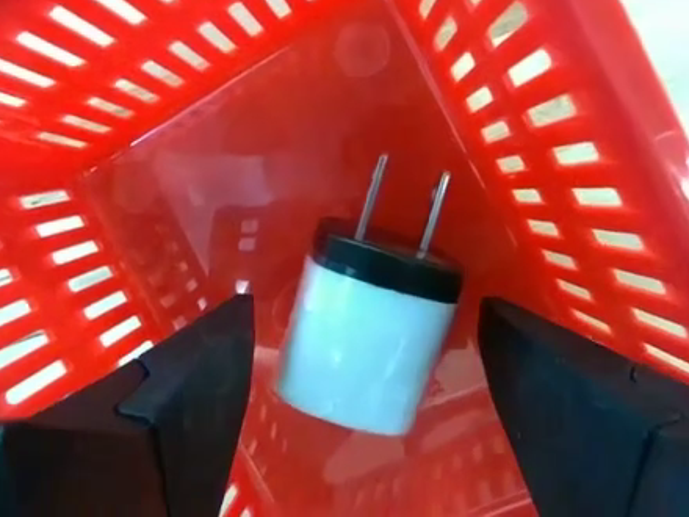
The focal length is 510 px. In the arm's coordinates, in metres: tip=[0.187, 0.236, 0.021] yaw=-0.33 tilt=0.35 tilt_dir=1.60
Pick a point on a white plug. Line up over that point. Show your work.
White plug: at (373, 343)
Going straight down, the gripper lands at: (366, 327)
Offset right in the image ≈ 0.002 m
Offset up in the image ≈ -0.002 m
Image right, in the arm's axes = (cos(yaw), sin(yaw)) = (cos(-0.33), sin(-0.33)) = (0.946, -0.324)
Image up, in the arm's axes = (-sin(yaw), cos(yaw)) = (0.324, 0.946)
Move = offset right × image right + offset up × image up = 0.002 × (0.946, -0.324) + (-0.002) × (0.324, 0.946) = (0.001, -0.003) m
Target = tip + move = (0.187, 0.236) + (0.001, -0.003) = (0.188, 0.233) m
Length of the move = √(0.001² + (-0.003)²) = 0.003 m
Lined up before moving (within 0.02 m)? 0.003 < 0.02, so yes
